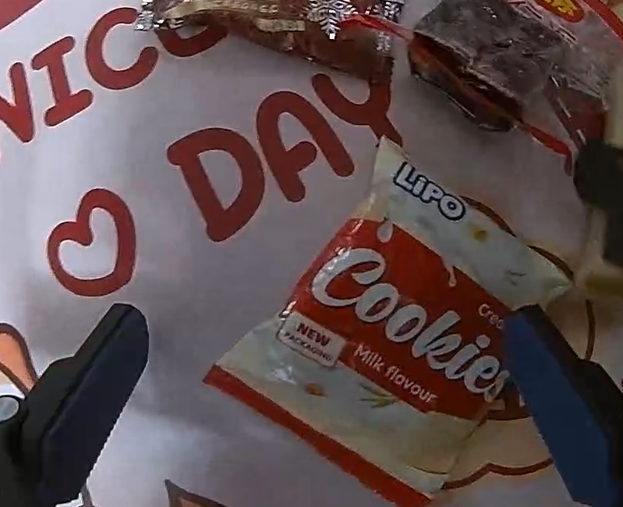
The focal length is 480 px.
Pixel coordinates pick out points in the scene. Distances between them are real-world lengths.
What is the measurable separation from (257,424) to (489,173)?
0.322 ft

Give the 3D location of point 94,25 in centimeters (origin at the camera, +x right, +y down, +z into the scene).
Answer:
(-7.4, -7.4, 13.6)

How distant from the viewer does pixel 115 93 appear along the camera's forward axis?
0.438 feet

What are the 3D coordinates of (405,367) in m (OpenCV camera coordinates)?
(0.022, 0.028, 0.113)

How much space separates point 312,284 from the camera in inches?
4.48

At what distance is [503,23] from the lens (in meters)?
0.124

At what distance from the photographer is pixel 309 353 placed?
0.112 metres

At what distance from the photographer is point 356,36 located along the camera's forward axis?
0.433 feet

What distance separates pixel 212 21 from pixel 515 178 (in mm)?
103

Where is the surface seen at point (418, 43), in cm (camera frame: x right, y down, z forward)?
(3.0, -5.8, 12.2)

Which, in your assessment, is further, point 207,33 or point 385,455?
point 207,33

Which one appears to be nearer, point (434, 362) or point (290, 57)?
point (434, 362)

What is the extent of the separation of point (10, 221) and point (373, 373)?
114 mm

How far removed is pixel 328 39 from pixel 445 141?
46 millimetres

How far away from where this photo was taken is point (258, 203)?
0.131 m

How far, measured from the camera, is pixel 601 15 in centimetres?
12.9

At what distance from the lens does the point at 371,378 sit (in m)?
0.113

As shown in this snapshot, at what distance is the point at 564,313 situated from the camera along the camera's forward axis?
132mm

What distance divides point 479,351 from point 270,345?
0.051 meters

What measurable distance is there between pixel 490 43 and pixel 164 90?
9.8 cm

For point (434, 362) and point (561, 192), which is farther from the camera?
point (561, 192)
